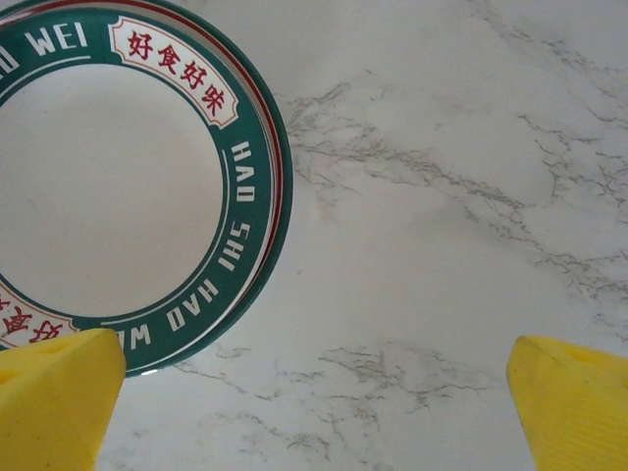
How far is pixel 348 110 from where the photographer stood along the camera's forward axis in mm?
226

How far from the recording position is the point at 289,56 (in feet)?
0.743

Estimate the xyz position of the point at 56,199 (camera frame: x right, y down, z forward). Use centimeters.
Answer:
(-13.4, -1.8, 19.8)

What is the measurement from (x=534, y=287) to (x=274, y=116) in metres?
0.179

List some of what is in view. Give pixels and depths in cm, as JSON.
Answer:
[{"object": "round plate", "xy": [118, 186], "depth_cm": 20.0}]

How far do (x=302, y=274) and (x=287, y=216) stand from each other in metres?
0.045

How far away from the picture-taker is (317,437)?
223 millimetres

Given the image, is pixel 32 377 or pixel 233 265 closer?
pixel 32 377

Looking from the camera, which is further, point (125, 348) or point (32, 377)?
point (125, 348)

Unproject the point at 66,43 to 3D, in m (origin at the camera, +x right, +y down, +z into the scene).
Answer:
(-0.125, -0.096, 0.192)

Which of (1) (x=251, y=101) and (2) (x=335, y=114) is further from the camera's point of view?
(2) (x=335, y=114)

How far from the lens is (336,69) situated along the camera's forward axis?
0.226m

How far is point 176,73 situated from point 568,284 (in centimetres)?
25.0

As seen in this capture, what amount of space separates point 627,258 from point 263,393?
23.0 centimetres

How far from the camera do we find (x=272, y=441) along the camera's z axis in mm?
223

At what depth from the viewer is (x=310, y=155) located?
0.226 metres

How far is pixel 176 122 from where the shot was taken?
7.85 inches

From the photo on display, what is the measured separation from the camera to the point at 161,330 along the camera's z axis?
0.628 feet
